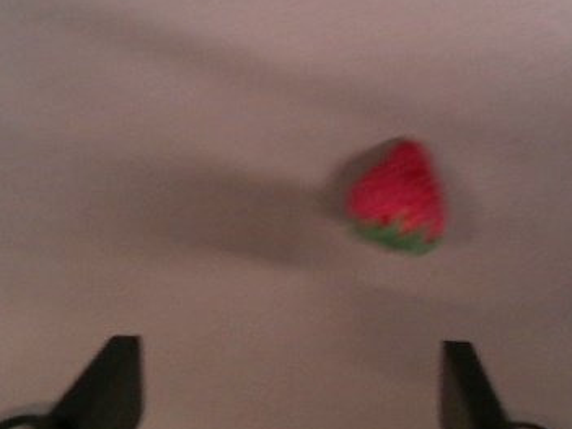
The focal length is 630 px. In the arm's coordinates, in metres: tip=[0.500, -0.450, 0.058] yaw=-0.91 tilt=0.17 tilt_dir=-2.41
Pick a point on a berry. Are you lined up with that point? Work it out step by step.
Berry: at (398, 196)
Spot straight below the gripper: (299, 276)
Offset right in the image ≈ 0.032 m
Offset up in the image ≈ 0.037 m
Image right, in the arm's axes = (cos(yaw), sin(yaw)) = (cos(-0.91), sin(-0.91)) = (0.614, -0.790)
Image up, in the arm's axes = (-sin(yaw), cos(yaw)) = (0.790, 0.614)
Move = offset right × image right + offset up × image up = 0.032 × (0.614, -0.790) + 0.037 × (0.790, 0.614) = (0.049, -0.003) m
Goal = tip + move = (0.500, -0.450) + (0.049, -0.003) = (0.549, -0.453) m
Distance to move = √(0.049² + (-0.003)²) = 0.049 m
Lined up (within 0.02 m)? 0.049 ≥ 0.02, so no
